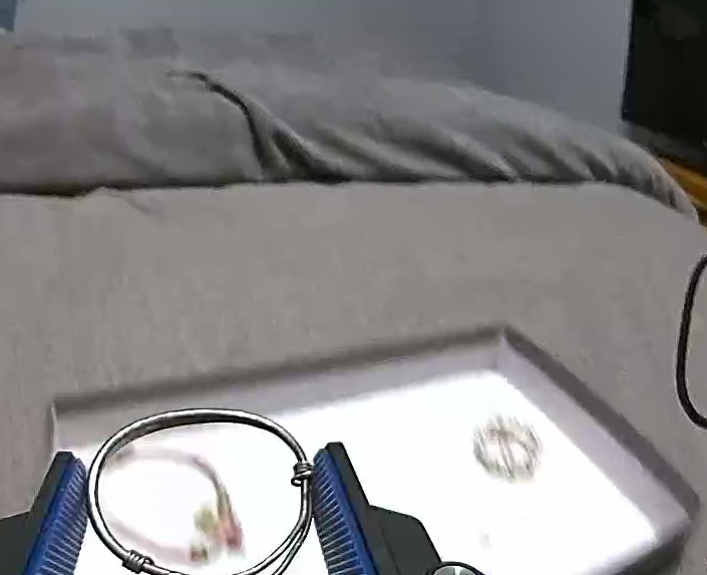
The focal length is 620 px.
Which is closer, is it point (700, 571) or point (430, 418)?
point (700, 571)

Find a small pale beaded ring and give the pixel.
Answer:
(506, 447)

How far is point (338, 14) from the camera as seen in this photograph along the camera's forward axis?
2309mm

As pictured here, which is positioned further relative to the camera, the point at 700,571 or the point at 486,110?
the point at 486,110

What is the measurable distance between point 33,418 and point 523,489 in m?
0.278

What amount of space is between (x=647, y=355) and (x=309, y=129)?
1.601ft

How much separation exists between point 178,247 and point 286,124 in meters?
0.265

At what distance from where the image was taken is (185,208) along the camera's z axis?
647 mm

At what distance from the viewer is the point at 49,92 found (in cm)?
73.3

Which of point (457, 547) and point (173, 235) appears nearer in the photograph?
point (457, 547)

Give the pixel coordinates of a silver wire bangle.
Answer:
[199, 424]

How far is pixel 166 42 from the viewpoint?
114.9cm

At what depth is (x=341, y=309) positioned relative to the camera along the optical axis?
0.480 meters

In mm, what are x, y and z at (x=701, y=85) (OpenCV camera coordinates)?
(970, -531, 1419)

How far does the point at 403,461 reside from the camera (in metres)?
0.326

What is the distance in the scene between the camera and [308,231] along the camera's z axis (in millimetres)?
622

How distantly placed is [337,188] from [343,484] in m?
0.675

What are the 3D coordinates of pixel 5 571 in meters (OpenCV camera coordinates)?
(-0.047, 0.040, 0.070)

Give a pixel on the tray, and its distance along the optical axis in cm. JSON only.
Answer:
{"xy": [660, 490], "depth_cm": 29.1}

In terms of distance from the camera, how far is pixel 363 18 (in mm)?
2357

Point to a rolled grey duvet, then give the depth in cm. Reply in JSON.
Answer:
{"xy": [43, 132], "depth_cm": 65.6}

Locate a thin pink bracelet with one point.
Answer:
(173,505)
